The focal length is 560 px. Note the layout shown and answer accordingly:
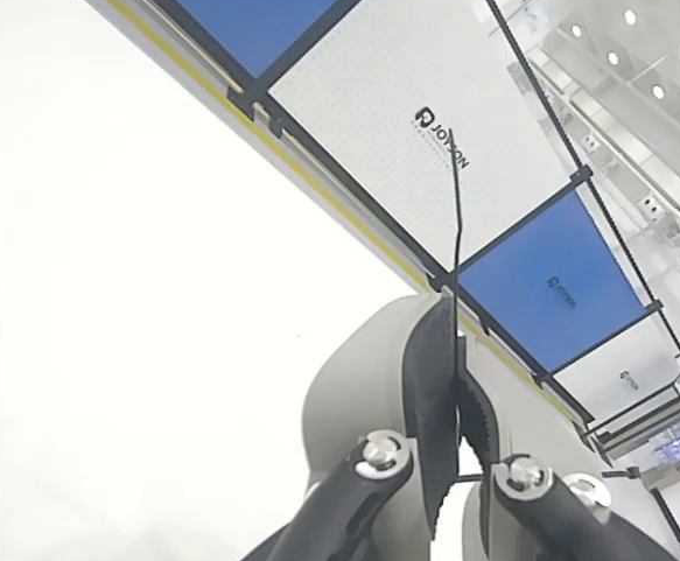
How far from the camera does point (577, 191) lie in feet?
8.77

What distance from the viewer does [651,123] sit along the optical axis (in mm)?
6434

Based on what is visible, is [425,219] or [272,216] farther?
[425,219]

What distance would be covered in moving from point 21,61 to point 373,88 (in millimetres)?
2069

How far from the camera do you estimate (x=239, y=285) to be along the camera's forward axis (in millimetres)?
355

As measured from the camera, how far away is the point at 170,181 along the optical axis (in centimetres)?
36.8

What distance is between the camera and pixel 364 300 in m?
0.50

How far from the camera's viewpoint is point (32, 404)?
0.21 metres

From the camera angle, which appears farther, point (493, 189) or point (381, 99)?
point (493, 189)

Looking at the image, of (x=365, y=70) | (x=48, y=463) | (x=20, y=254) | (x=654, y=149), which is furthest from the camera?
(x=654, y=149)

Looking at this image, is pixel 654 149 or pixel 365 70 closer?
pixel 365 70

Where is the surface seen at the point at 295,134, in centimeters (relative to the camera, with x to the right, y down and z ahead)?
(-16.4, -59.5, 234.0)

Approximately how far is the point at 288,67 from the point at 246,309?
202.3cm

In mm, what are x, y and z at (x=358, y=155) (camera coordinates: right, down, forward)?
(98, -547, 2440)

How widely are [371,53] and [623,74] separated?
6.32 m

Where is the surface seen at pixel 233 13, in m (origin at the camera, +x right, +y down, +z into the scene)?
(-0.353, -0.938, 2.091)

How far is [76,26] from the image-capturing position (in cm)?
39.7

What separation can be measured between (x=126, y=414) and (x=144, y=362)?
0.100 ft

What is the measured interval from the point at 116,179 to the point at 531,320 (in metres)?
3.23

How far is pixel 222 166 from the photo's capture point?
1.436ft

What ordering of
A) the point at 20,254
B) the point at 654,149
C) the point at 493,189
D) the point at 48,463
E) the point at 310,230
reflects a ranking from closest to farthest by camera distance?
the point at 48,463
the point at 20,254
the point at 310,230
the point at 493,189
the point at 654,149

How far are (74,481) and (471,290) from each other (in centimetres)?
298.5

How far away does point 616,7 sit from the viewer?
6812 millimetres
